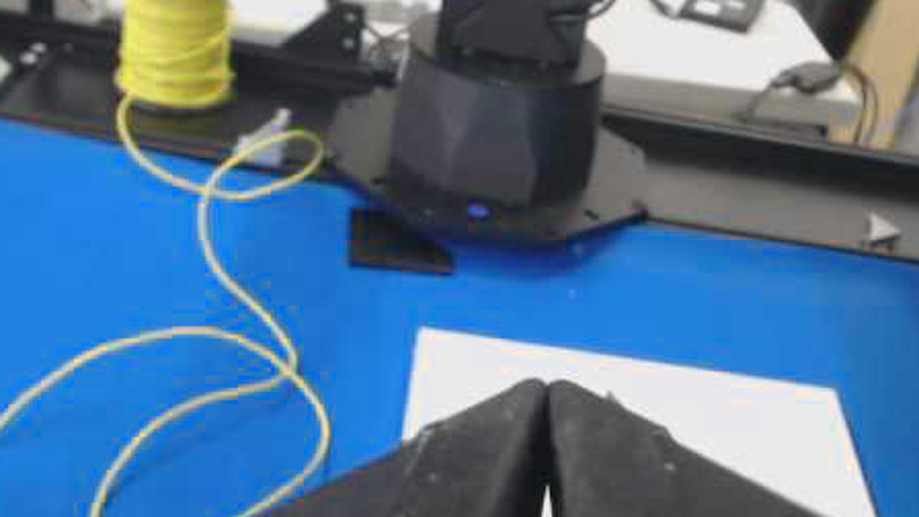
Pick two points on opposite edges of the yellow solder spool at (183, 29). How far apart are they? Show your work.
Real size ≈ 6.3 cm
Endpoints: (122, 26), (231, 32)
Size in the image = √((231 − 122)² + (32 − 26)²) = 109 px
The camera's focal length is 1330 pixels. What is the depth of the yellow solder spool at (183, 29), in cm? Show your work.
Depth = focal length × real size ÷ size in the image = 1330 × 6.3 ÷ 109 = 76.9 cm
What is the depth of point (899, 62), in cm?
246.7
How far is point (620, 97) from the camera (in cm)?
107.0
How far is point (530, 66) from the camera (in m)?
0.685
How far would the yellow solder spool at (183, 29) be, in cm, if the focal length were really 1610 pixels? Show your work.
Depth = focal length × real size ÷ size in the image = 1610 × 6.3 ÷ 109 = 93.1 cm
